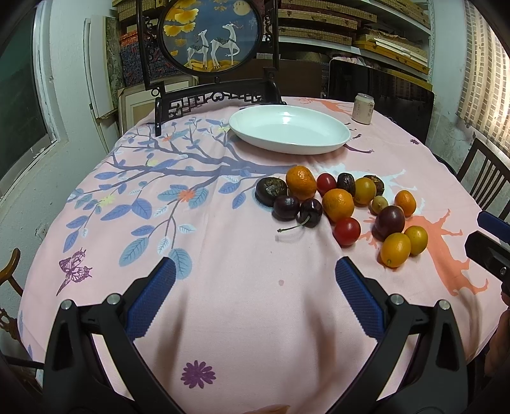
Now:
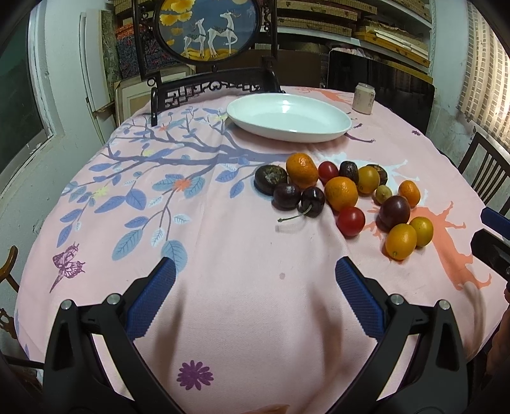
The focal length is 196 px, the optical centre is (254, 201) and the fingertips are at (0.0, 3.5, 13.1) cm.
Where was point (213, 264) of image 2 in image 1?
[217, 271]
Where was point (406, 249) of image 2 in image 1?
[400, 257]
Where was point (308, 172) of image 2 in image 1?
[307, 185]
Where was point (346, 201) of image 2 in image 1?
[342, 212]
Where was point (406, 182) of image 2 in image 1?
[402, 192]
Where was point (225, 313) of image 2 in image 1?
[229, 317]
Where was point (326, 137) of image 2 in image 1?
[325, 149]
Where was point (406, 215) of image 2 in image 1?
[401, 225]
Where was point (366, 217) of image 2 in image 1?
[362, 227]
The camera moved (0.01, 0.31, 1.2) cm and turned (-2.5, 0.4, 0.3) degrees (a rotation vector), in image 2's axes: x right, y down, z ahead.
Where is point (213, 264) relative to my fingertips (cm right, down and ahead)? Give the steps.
In image 1: (217, 271)
Lens distortion: small
With the camera's turn undone = (217, 271) rotated by (2.5, -0.4, -0.3) degrees = (216, 262)
Disparity in x = 216 − 213 = 3 px, too small to triangulate
Depth ≈ 16.8 cm
Right of the camera ≈ -3.7 cm
Down from the camera ≈ 5.6 cm
From the fingertips = (right, down, depth) − fingertips = (-3.7, 5.6, 16.8) − (0.0, 3.5, 13.1) = (-3.7, 2.1, 3.7) cm
Is that point where the fingertips would close? no
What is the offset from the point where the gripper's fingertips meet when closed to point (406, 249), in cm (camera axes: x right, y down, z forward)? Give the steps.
In image 1: (400, 257)
Lens distortion: too large to triangulate
Depth ≈ 14.7 cm
Right of the camera ≈ 15.1 cm
Down from the camera ≈ 4.7 cm
From the fingertips = (right, down, depth) − fingertips = (15.1, 4.7, 14.7) − (0.0, 3.5, 13.1) = (15.1, 1.2, 1.6) cm
Is that point where the fingertips would close? no
